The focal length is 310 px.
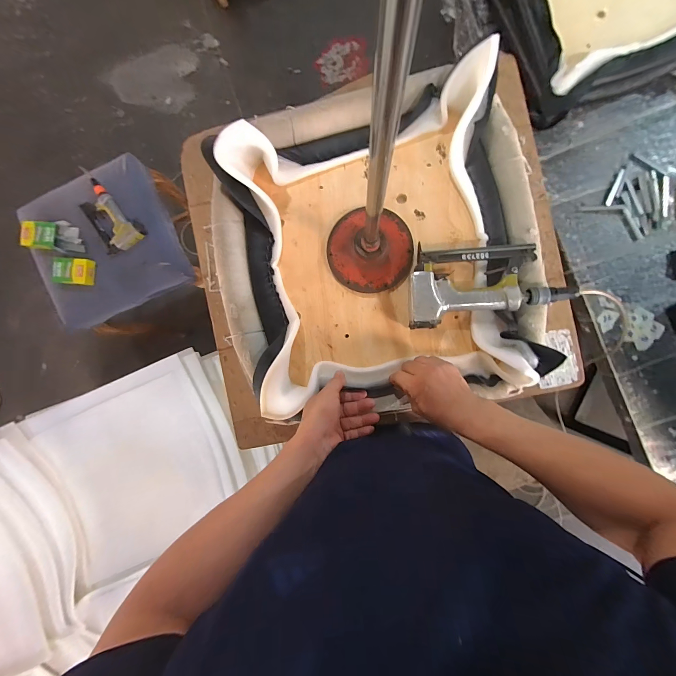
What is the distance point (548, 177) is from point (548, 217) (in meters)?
0.422

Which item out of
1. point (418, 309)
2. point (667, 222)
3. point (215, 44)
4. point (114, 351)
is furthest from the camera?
point (114, 351)

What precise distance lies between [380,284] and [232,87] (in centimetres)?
184.0

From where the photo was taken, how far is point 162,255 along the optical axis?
101.4 cm

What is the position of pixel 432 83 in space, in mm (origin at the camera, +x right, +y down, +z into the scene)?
(156, -418, 513)

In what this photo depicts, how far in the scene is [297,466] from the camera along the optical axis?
0.395 meters

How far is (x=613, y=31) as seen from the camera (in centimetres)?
72.7

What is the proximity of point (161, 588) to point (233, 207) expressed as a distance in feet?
1.738

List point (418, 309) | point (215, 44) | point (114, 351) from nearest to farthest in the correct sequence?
point (418, 309)
point (215, 44)
point (114, 351)

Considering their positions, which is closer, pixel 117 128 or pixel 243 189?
pixel 243 189

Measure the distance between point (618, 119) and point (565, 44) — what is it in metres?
0.251

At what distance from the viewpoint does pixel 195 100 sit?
5.594ft

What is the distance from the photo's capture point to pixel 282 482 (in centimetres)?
38.3

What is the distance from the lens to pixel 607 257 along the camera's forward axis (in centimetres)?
82.6

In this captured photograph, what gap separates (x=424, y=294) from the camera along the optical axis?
500 mm

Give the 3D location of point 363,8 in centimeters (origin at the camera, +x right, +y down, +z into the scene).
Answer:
(14.2, -186.9, 176.6)

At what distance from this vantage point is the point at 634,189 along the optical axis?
819 mm

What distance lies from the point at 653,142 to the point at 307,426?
1.147m

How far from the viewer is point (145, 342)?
1.589 meters

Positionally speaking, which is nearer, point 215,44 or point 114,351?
point 215,44

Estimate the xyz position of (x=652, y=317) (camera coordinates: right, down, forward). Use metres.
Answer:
(0.828, -0.053, 0.820)

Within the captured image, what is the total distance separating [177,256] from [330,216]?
72.9 centimetres
